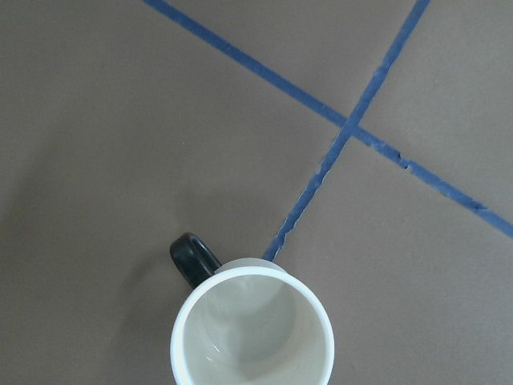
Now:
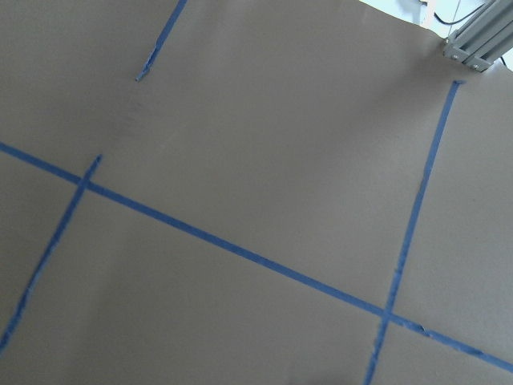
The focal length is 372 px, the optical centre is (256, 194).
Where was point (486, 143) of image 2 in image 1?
out of view
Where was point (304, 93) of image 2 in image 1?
out of view
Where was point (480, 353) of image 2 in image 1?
[479, 207]
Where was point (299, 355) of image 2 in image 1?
[209, 156]
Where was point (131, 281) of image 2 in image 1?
out of view
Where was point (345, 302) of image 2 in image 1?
[291, 98]
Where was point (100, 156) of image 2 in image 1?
out of view
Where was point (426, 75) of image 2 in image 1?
out of view
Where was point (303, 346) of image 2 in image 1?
[217, 144]
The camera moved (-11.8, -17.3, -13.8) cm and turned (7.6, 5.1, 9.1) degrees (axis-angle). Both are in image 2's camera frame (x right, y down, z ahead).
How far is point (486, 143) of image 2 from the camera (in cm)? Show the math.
Same point in image 1: out of view, so can't triangulate
Estimated depth ≈ 52.0 cm
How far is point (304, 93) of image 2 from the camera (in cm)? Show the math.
Same point in image 1: out of view, so can't triangulate
Estimated depth ≈ 50.6 cm
